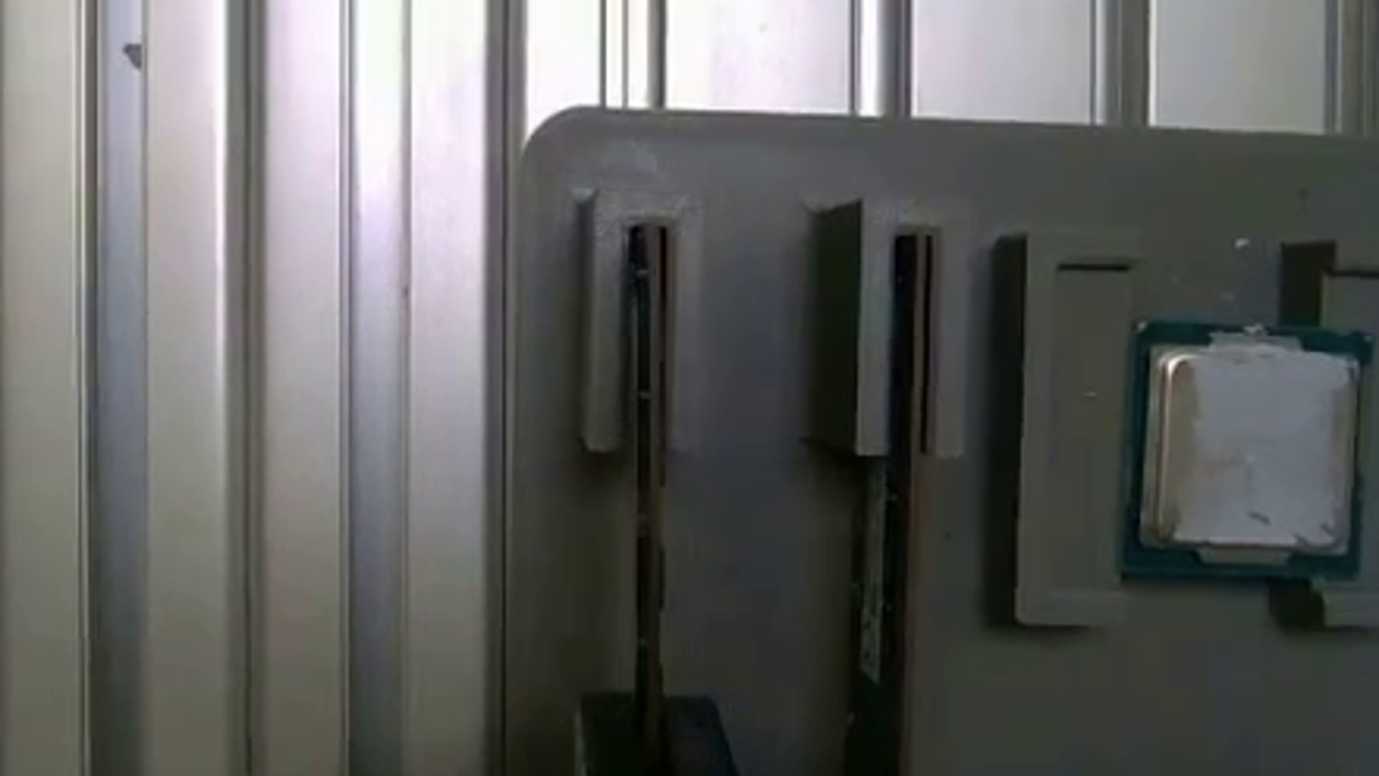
**Question:** Width across the square silver processor, please.
**Answer:** 1.3 inches

**Question:** If you measured straight from the square silver processor @ (x=1251, y=431) to the grey holder plate @ (x=1314, y=758) with a ruler, what would you get?
**Answer:** 2.2 inches

